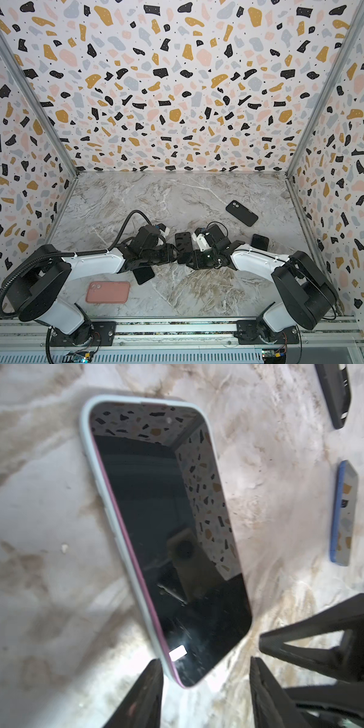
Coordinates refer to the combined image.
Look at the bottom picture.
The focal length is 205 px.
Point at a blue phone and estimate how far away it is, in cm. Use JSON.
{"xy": [344, 512], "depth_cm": 31.2}
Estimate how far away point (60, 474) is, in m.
0.091
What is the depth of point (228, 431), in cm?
15.8
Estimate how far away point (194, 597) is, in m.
0.128
